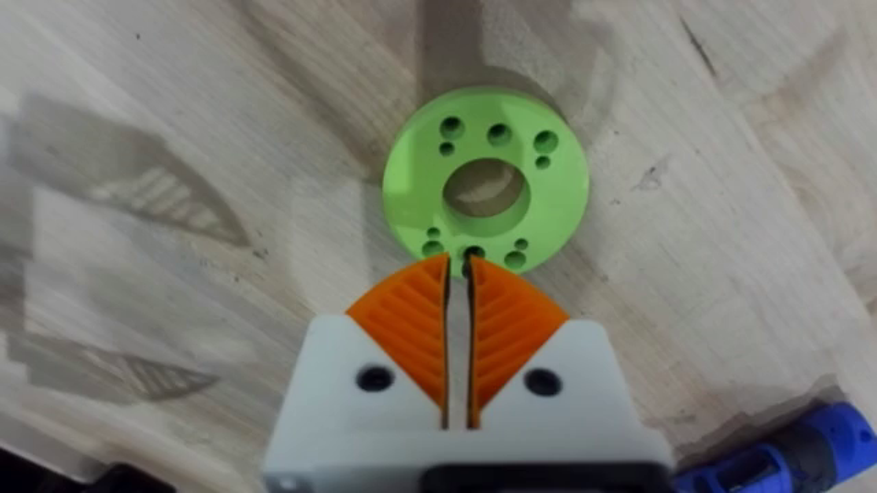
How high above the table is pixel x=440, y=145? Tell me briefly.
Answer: Its height is 1.6cm.
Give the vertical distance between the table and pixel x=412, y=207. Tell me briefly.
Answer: It's 1.8cm up.
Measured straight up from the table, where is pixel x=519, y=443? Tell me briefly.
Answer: Its height is 15.0cm.
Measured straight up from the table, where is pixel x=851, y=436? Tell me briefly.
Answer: It's 2.8cm up.
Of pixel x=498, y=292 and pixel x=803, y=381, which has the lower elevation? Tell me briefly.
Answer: It's pixel x=803, y=381.
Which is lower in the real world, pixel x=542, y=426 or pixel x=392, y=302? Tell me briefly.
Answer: Pixel x=392, y=302 is lower.
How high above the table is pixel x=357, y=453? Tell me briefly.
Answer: Its height is 15.2cm.
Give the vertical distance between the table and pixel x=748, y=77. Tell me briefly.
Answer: It's 0.0cm up.
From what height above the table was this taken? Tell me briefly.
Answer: The camera is at 20.5cm.
